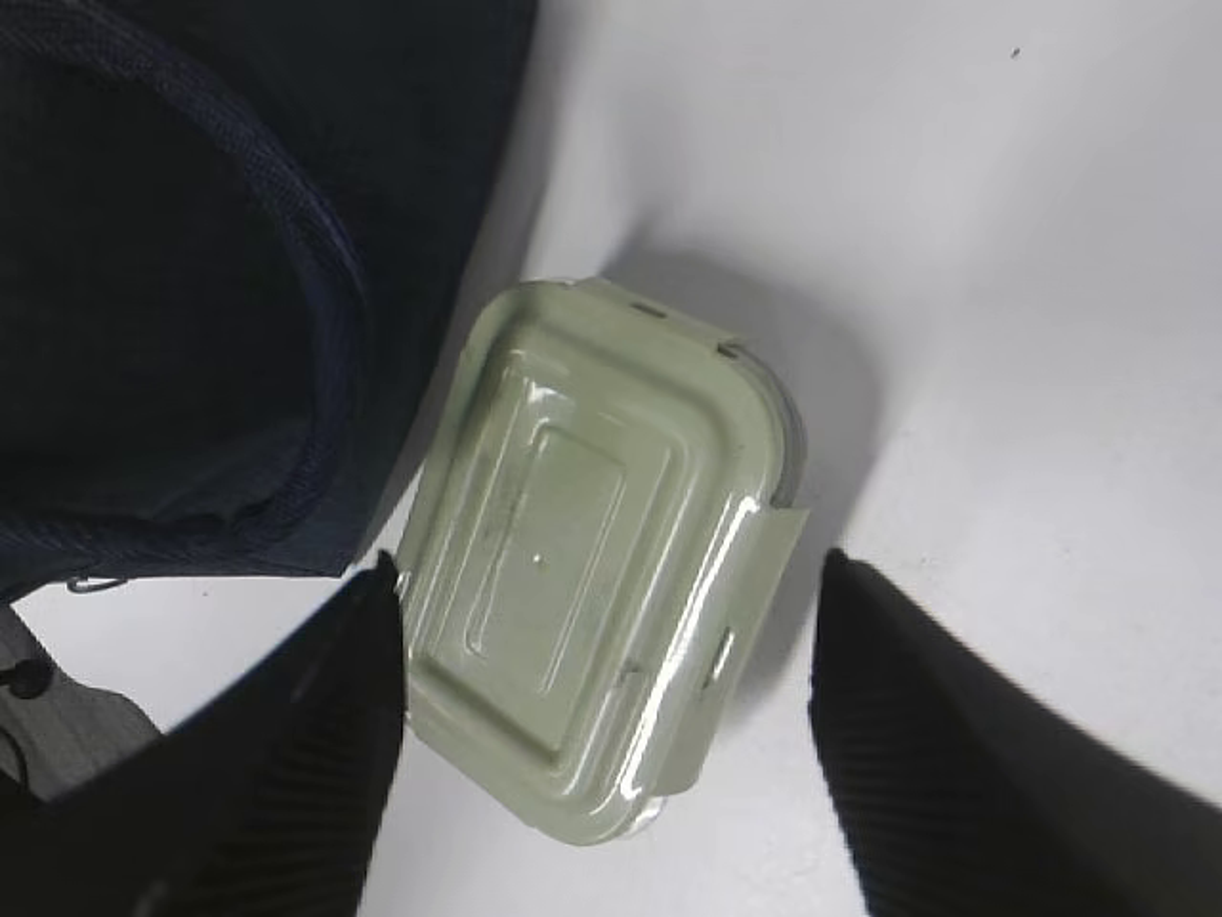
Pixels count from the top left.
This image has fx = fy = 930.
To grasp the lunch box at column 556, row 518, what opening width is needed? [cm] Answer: 10.8
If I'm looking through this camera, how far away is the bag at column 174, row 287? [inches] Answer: 8.8
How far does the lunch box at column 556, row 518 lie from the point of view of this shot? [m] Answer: 0.254
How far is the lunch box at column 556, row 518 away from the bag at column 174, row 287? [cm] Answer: 11.0
